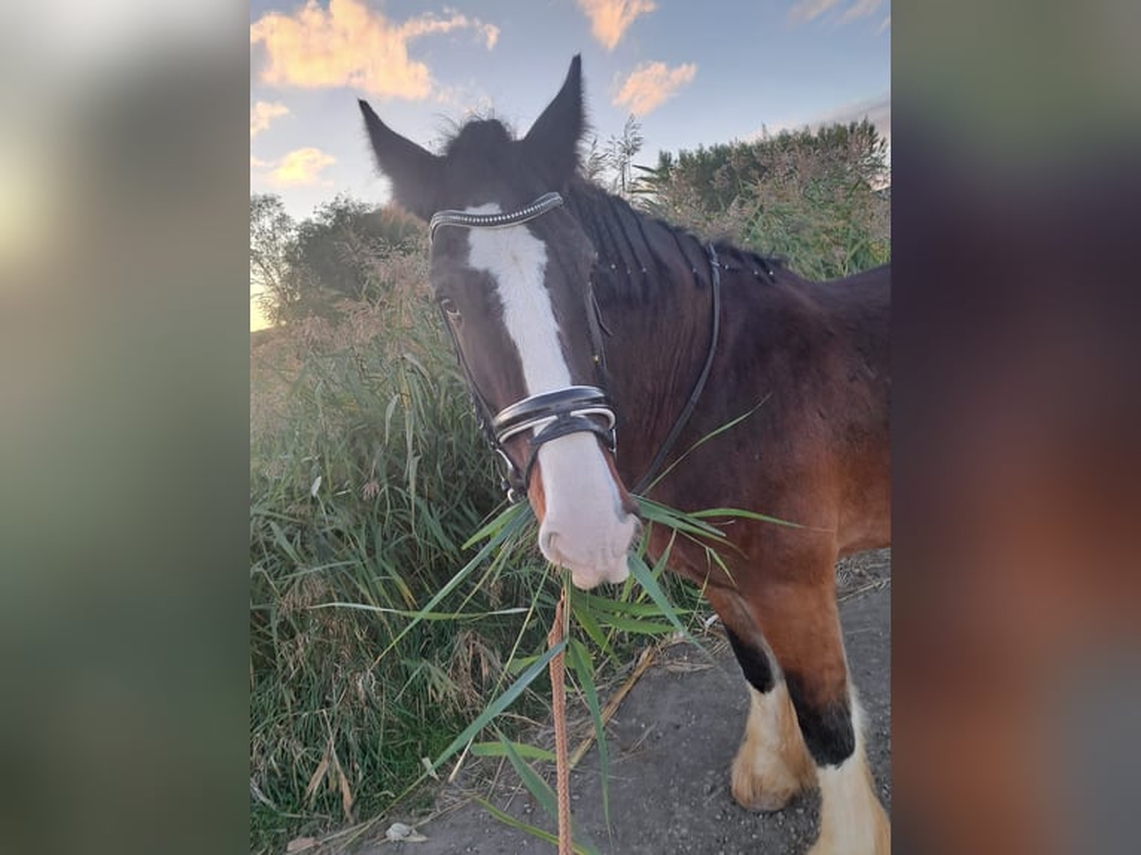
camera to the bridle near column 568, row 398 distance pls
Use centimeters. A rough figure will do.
about 102 cm
